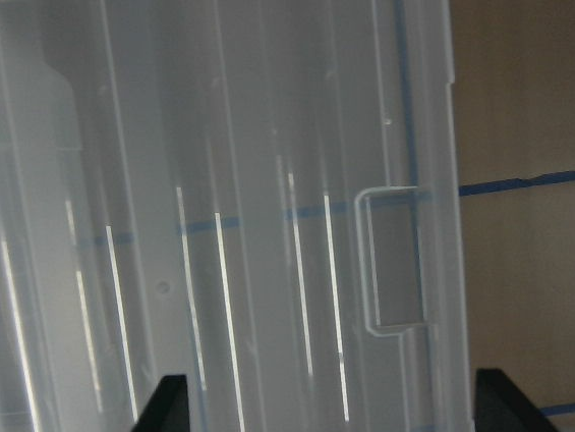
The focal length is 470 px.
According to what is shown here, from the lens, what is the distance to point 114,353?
0.477m

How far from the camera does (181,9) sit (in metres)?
0.436

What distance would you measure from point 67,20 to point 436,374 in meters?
0.493

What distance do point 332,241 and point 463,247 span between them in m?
0.129

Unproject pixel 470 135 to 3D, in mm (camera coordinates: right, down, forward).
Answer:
(175, -77, 450)

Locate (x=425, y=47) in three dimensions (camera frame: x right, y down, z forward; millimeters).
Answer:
(129, -158, 440)

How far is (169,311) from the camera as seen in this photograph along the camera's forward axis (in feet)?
1.550

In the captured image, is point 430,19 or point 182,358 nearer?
point 430,19

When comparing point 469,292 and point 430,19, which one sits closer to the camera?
point 430,19

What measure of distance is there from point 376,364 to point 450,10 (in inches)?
13.73

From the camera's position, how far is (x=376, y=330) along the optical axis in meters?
0.475

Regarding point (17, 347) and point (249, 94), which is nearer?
point (249, 94)

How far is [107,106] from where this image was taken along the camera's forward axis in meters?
0.447

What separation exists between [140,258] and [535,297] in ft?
1.290

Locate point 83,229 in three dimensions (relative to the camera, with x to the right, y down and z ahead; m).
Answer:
(-0.197, 0.013, 0.461)

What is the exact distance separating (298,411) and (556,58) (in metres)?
0.426

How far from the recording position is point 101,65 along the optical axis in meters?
0.443

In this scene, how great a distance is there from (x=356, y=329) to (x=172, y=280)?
189mm

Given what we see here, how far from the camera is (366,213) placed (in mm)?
460

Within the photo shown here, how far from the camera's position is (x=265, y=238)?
463 mm

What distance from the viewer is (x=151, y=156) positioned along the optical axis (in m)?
0.453
